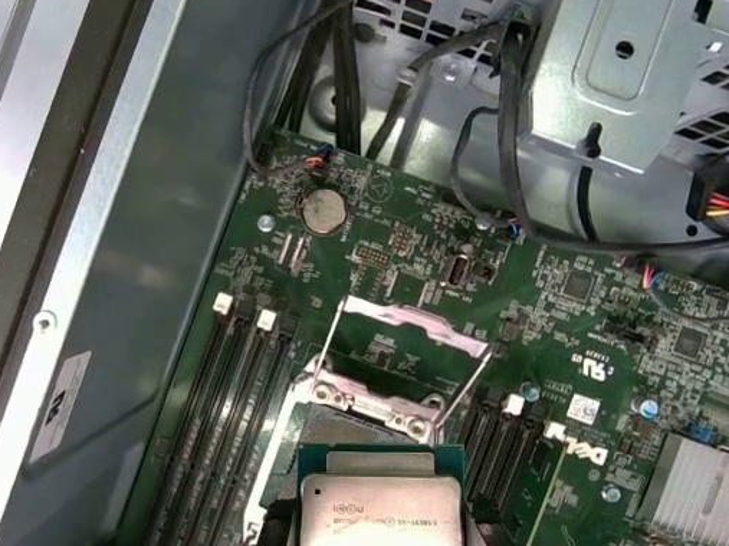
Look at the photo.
Roughly how far is point x=88, y=354 from the cpu cover near x=409, y=332 in the actual scene, in centimeters? Number only. -> 14.6
does the cpu cover near x=409, y=332 exceed 36cm in distance from the camera -> No
Along the viewing direction, how far away is point x=199, y=533, in centimeters? Number only. -> 26.0
What depth does the camera see point x=59, y=286 at, in centimeters? Number only. -> 11.4
hey which is further back, point x=590, y=418 or point x=232, y=5 -> point x=590, y=418
